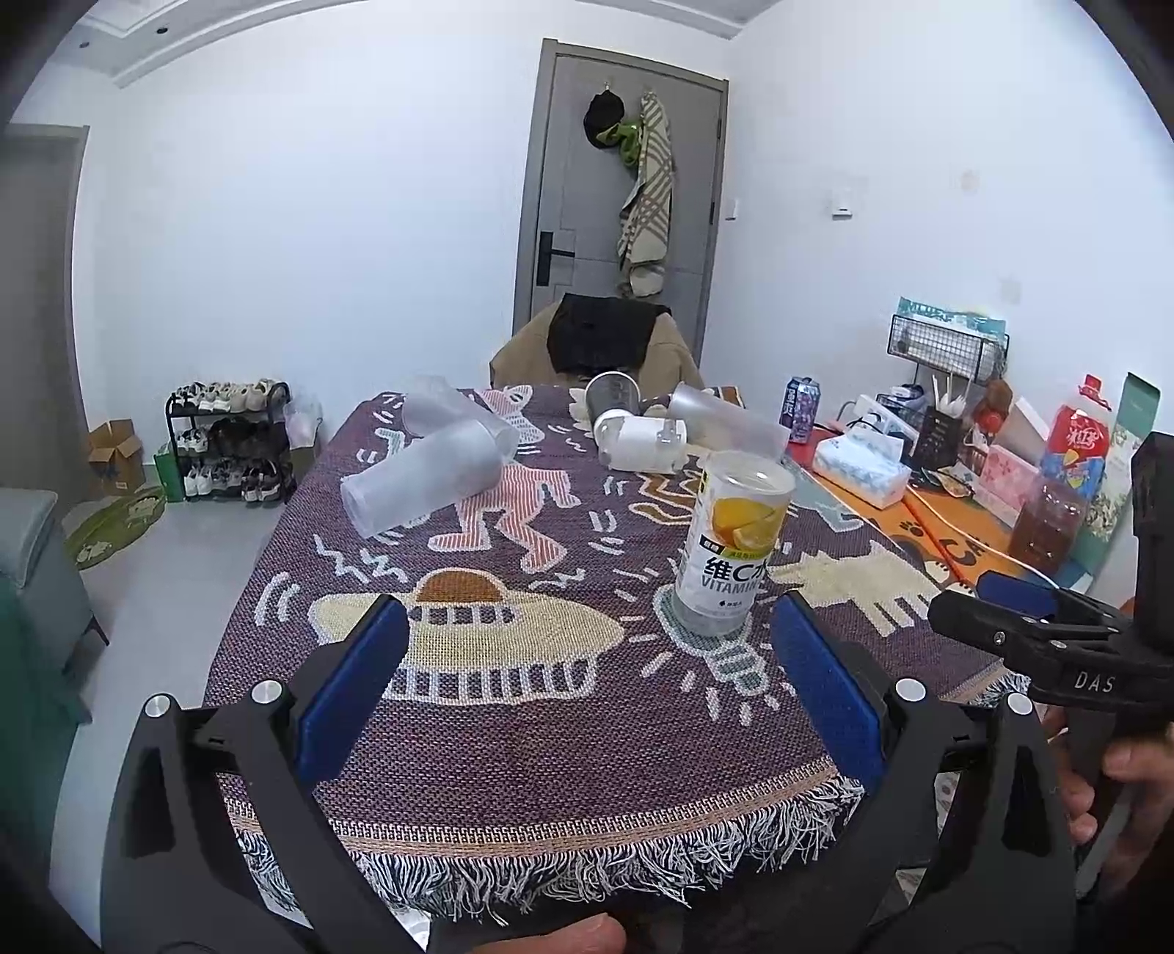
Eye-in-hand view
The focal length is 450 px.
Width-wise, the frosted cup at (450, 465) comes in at 6.9 centimeters.
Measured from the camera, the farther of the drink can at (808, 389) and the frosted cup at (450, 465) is the drink can.
